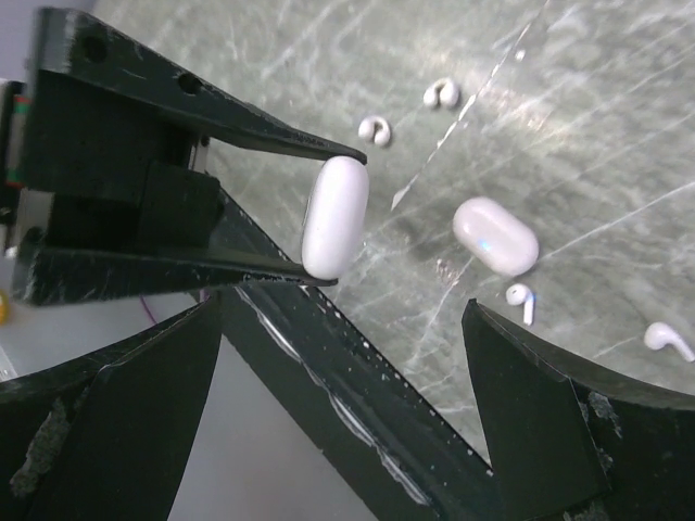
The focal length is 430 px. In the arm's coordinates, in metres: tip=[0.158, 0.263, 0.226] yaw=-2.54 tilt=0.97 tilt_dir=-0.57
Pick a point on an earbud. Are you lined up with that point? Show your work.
Earbud: pixel (519, 295)
Going straight down, the gripper lands at: (485, 279)
Offset right in the image ≈ 0.027 m
Offset up in the image ≈ -0.010 m
Image right, in the arm's axes = (cos(yaw), sin(yaw)) = (cos(-2.54), sin(-2.54)) = (-0.824, -0.566)
Image up, in the arm's axes = (-sin(yaw), cos(yaw)) = (0.566, -0.824)
Move = offset right * image right + offset up * image up = 0.027 * (-0.824, -0.566) + (-0.010) * (0.566, -0.824) = (-0.028, -0.007) m
New position = tip + move = (0.158, 0.263) + (-0.028, -0.007) = (0.130, 0.256) m
Distance to move = sqrt((-0.028)^2 + (-0.007)^2) = 0.029 m
Lined up (within 0.02 m)? 0.029 >= 0.02, so no
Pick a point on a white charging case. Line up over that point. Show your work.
White charging case: pixel (485, 228)
Going straight down, the gripper lands at: (485, 279)
Offset right in the image ≈ 0.006 m
Offset up in the image ≈ 0.038 m
Image right, in the arm's axes = (cos(yaw), sin(yaw)) = (cos(-2.54), sin(-2.54)) = (-0.824, -0.566)
Image up, in the arm's axes = (-sin(yaw), cos(yaw)) = (0.566, -0.824)
Move = offset right * image right + offset up * image up = 0.006 * (-0.824, -0.566) + 0.038 * (0.566, -0.824) = (0.017, -0.035) m
New position = tip + move = (0.158, 0.263) + (0.017, -0.035) = (0.175, 0.228) m
Distance to move = sqrt(0.017^2 + (-0.035)^2) = 0.039 m
Lined up to begin with (within 0.02 m)? 0.039 >= 0.02, so no
